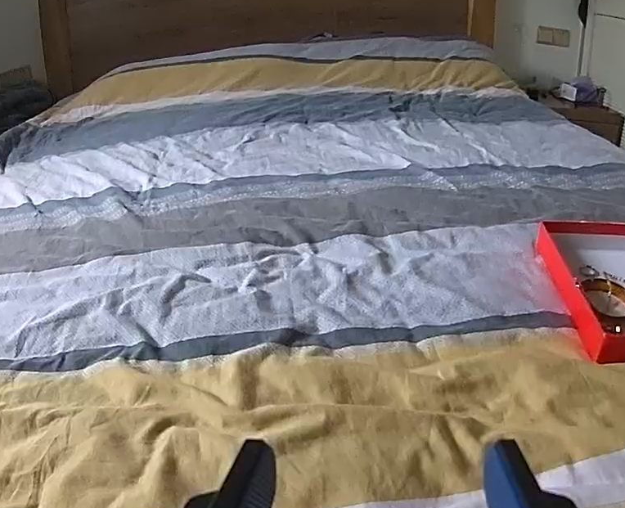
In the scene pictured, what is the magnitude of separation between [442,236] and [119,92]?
4.268 ft

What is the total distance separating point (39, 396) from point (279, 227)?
361 millimetres

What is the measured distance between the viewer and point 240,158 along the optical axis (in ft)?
3.065

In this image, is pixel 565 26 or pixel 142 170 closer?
pixel 142 170

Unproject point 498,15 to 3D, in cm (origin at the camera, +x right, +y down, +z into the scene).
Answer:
(76.4, -107.0, 191.4)

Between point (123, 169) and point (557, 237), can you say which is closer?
point (557, 237)

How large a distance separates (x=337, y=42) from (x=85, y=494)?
5.526 ft

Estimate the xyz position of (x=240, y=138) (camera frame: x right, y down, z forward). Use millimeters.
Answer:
(-155, -247, 1050)

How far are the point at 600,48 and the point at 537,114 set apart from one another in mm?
1076

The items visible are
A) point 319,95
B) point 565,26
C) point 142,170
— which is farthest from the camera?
point 565,26

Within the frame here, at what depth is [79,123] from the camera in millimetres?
1369

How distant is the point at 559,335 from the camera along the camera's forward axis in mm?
431

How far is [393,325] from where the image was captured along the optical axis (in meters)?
0.467

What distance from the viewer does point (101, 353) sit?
17.50 inches

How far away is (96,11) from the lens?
1.731m

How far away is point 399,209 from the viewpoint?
2.235 feet

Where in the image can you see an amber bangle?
[610,303]

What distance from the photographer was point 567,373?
1.245 ft
